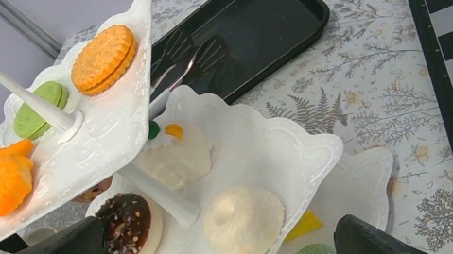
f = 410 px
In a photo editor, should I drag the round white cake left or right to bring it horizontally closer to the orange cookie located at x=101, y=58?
Left
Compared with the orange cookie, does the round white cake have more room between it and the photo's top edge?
Yes
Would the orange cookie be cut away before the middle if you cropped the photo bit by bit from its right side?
No
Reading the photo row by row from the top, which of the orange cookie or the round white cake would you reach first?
The orange cookie
